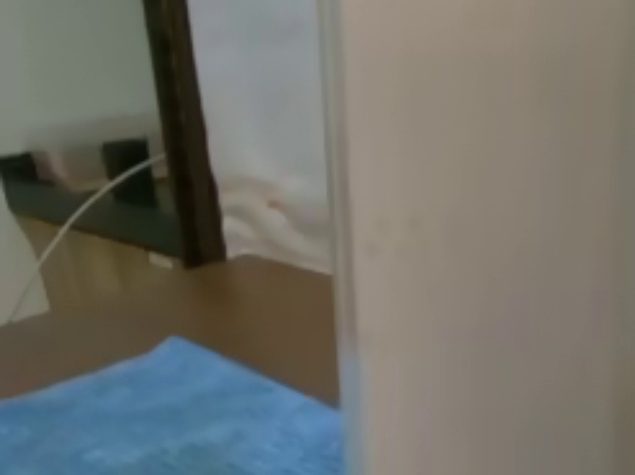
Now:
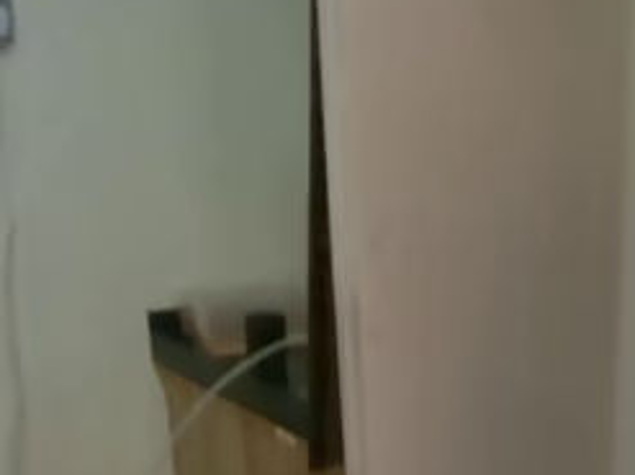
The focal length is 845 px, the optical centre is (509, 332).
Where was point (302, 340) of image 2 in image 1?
[161, 158]
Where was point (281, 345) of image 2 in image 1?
[142, 168]
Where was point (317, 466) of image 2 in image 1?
[193, 265]
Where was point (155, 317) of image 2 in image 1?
[4, 162]
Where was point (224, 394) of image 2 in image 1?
[89, 226]
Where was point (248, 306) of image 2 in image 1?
[104, 138]
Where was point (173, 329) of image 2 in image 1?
[28, 175]
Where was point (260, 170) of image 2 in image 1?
out of view
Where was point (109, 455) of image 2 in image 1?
out of view
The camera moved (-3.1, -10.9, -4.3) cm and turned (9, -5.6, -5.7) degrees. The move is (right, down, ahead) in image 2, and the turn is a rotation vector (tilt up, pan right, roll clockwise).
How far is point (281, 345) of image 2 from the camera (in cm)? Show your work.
Match in image 1: (142, 168)
Lens distortion: small
With the camera's turn undone = (142, 168) rotated by (-9, 5.6, 5.7) degrees = (253, 276)
Shift in y = 276 - 345 = -69 px
Pixels from centre = 276 - 332 = -56 px
Depth = (focal length * move down - pixels from centre * move ahead) / shift = (845 * (-10.9) - (-56) * (-4.3)) / (-69) = (-9210.5 - 240.8) / (-69) = -9451.3 / (-69) = 137.0 cm
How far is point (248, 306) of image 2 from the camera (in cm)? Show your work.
Match in image 1: (104, 138)
Lens distortion: small
With the camera's turn undone = (104, 138) rotated by (-9, 5.6, 5.7) degrees = (223, 246)
Shift in y = 246 - 306 = -60 px
Pixels from centre = 246 - 332 = -86 px
Depth = (focal length * move down - pixels from centre * move ahead) / shift = (845 * (-10.9) - (-86) * (-4.3)) / (-60) = (-9210.5 - 369.8) / (-60) = -9580.3 / (-60) = 159.7 cm
